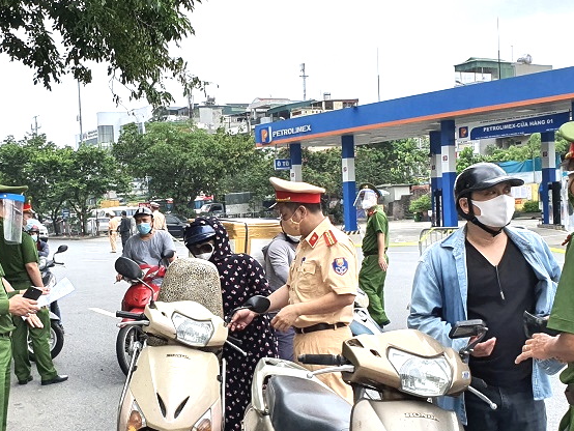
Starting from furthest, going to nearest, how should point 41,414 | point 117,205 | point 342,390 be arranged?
point 117,205, point 41,414, point 342,390

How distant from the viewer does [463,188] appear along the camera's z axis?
10.8 ft

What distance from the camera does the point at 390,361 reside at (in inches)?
104

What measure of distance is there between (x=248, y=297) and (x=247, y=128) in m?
75.0

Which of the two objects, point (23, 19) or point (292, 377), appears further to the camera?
point (23, 19)

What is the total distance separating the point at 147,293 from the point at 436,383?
5534 millimetres

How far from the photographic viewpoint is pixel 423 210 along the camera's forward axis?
53.3 m

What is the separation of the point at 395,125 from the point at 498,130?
407cm

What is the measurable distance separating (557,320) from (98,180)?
51.0 m

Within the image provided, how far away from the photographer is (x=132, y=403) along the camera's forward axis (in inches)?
149

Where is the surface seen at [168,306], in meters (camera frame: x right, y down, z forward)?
(-0.60, 0.46, 3.95)

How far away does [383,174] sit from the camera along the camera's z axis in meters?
59.3

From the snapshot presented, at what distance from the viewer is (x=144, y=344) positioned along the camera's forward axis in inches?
166

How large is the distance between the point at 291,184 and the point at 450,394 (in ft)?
6.24

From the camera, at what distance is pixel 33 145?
56.0 m

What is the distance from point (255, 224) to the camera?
10570mm

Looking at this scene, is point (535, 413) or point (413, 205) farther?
point (413, 205)

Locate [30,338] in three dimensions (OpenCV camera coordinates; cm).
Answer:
(-260, 125, 779)

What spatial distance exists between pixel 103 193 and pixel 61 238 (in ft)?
15.1

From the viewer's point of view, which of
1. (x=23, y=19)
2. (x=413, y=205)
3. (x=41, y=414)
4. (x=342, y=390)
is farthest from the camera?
(x=413, y=205)

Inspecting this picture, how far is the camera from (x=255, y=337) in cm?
478

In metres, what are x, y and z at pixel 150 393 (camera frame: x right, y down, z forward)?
(-0.65, 0.85, 3.69)

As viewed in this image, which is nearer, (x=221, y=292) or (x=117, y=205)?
(x=221, y=292)
